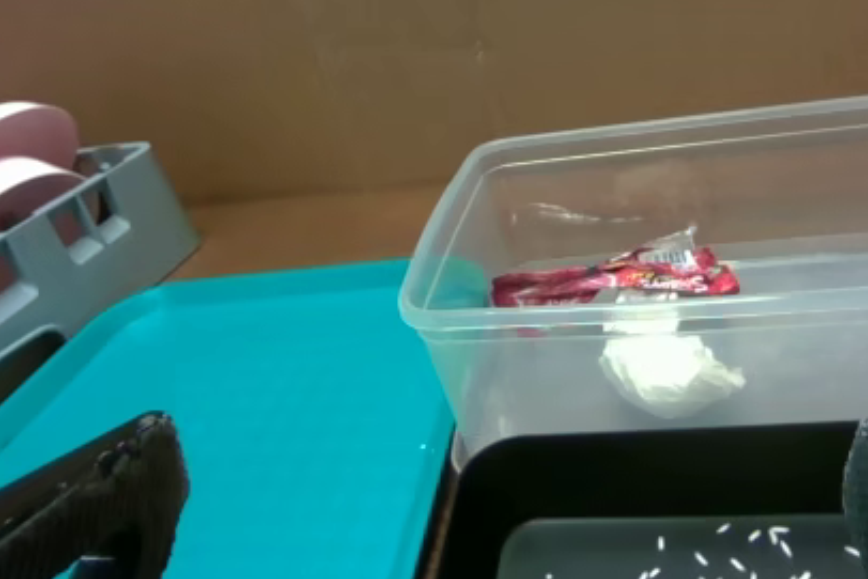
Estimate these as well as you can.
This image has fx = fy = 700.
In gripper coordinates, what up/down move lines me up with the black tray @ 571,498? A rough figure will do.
Go 7 inches down.
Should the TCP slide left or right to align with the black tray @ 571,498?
Right, as far as I can tell.
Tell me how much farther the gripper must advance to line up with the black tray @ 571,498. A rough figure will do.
I'd say 6 inches.
